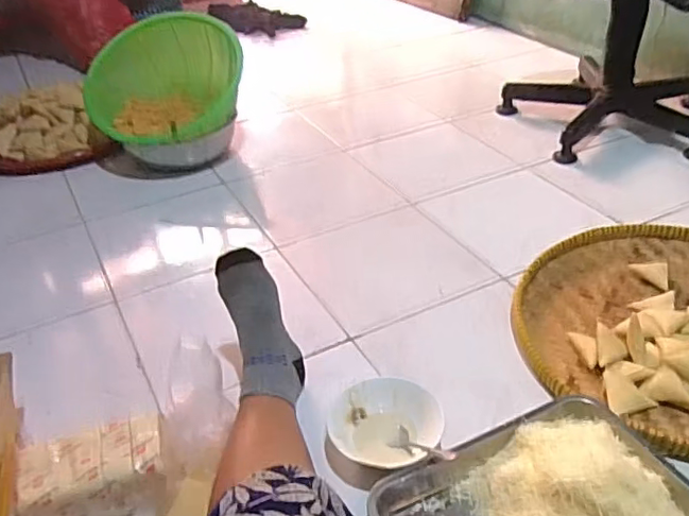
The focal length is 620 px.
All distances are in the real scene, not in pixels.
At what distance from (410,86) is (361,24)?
402mm

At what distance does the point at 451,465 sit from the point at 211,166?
3.223 feet

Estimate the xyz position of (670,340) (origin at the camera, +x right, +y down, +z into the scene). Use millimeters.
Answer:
(478, 121, 869)

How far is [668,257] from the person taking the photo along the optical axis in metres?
1.081

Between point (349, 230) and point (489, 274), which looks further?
point (349, 230)

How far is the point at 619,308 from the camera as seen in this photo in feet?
3.229

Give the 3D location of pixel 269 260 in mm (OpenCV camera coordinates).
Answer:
(-135, 10, 1142)

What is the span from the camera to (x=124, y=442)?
72.2cm

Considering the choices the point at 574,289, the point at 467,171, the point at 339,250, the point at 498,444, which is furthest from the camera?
the point at 467,171

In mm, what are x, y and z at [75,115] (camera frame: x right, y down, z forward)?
(-620, -322, 1521)

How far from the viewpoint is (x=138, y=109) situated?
145.9cm

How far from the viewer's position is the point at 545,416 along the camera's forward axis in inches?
30.44

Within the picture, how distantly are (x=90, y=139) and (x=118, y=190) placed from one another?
17.4 cm

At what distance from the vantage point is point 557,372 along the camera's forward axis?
0.861 metres

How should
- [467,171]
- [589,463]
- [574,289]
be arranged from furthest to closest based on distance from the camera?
[467,171] → [574,289] → [589,463]

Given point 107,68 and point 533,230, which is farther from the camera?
point 107,68

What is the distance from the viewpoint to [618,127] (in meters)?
1.484

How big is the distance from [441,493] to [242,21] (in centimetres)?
190.4

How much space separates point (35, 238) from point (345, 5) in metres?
1.577

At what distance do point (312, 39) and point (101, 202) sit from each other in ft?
3.928

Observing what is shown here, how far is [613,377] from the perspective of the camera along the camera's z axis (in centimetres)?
82.6

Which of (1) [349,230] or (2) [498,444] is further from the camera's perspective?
(1) [349,230]

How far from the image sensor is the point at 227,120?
57.77 inches
